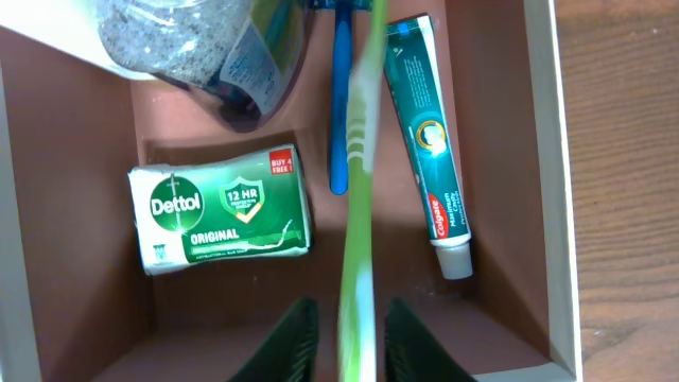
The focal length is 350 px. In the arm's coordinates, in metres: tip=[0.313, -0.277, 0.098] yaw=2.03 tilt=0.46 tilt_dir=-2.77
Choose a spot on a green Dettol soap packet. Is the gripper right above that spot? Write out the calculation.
Green Dettol soap packet: at (223, 210)
Where the gripper would land: (333, 250)
Offset right in the picture ~ -0.053 m
Offset up in the picture ~ 0.024 m
Picture right, in the arm's axes = (cos(yaw), sin(yaw)) = (cos(2.03), sin(2.03)) = (-0.443, 0.896)
Picture up, in the arm's axes = (-sin(yaw), cos(yaw)) = (-0.896, -0.443)
Move = offset right * picture right + offset up * picture up = -0.053 * (-0.443, 0.896) + 0.024 * (-0.896, -0.443) = (0.002, -0.058) m
Goal = tip + move = (0.313, -0.277) + (0.002, -0.058) = (0.315, -0.335) m
Length of the move = sqrt(0.002**2 + (-0.058)**2) = 0.058 m
Lined up (within 0.02 m)? 0.058 >= 0.02, so no
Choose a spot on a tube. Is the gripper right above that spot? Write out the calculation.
Tube: at (411, 68)
Where the gripper would land: (333, 250)
Offset right in the picture ~ 0.042 m
Offset up in the picture ~ 0.100 m
Picture right, in the arm's axes = (cos(yaw), sin(yaw)) = (cos(2.03), sin(2.03)) = (-0.443, 0.896)
Picture up, in the arm's axes = (-sin(yaw), cos(yaw)) = (-0.896, -0.443)
Move = offset right * picture right + offset up * picture up = 0.042 * (-0.443, 0.896) + 0.100 * (-0.896, -0.443) = (-0.108, -0.007) m
Goal = tip + move = (0.313, -0.277) + (-0.108, -0.007) = (0.205, -0.284) m
Length of the move = sqrt((-0.108)**2 + (-0.007)**2) = 0.108 m
Lined up (within 0.02 m)? 0.108 >= 0.02, so no
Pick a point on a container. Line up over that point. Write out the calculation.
Container: at (175, 327)
Where the gripper would land: (333, 250)
Offset right in the picture ~ -0.091 m
Offset up in the picture ~ -0.046 m
Picture right, in the arm's axes = (cos(yaw), sin(yaw)) = (cos(2.03), sin(2.03)) = (-0.443, 0.896)
Picture up, in the arm's axes = (-sin(yaw), cos(yaw)) = (-0.896, -0.443)
Move = offset right * picture right + offset up * picture up = -0.091 * (-0.443, 0.896) + (-0.046) * (-0.896, -0.443) = (0.082, -0.061) m
Goal = tip + move = (0.313, -0.277) + (0.082, -0.061) = (0.395, -0.338) m
Length of the move = sqrt(0.082**2 + (-0.061)**2) = 0.102 m
Lined up before moving (within 0.02 m)? 0.102 >= 0.02, so no
